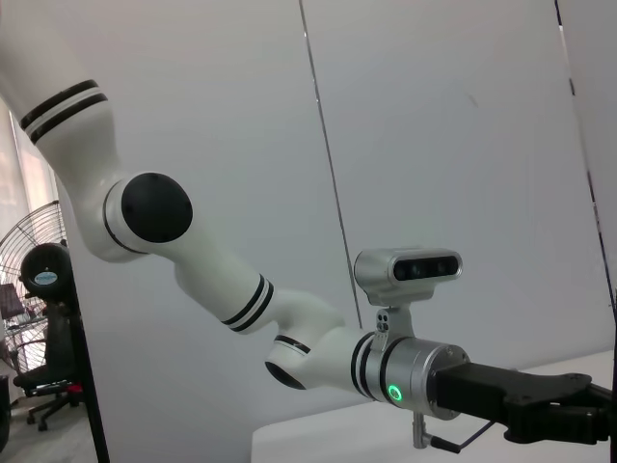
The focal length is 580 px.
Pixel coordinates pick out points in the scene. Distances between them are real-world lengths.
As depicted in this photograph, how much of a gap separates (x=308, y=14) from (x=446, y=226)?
380 mm

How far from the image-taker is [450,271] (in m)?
0.518

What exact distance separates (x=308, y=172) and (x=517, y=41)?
0.376 metres

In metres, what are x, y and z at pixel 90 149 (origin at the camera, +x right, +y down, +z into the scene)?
(-0.186, -0.069, 0.486)

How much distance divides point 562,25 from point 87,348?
862mm

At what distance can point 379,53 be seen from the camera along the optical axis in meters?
0.886

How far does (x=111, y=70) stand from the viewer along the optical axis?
0.854 m

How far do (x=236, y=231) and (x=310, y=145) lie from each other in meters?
0.172

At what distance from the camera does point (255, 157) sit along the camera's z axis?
2.872 feet

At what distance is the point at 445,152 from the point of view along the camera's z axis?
89.8 centimetres

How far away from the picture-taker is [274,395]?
2.904 ft

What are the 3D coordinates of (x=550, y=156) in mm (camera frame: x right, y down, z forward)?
(363, -117, 906)

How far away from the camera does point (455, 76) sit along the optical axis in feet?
2.939

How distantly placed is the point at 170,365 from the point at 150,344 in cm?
4.2

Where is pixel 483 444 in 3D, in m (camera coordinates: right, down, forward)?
(0.201, 0.252, 0.702)

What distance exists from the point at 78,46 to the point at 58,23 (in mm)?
43

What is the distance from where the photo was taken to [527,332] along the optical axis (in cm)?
91.6

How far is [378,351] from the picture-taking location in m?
0.518
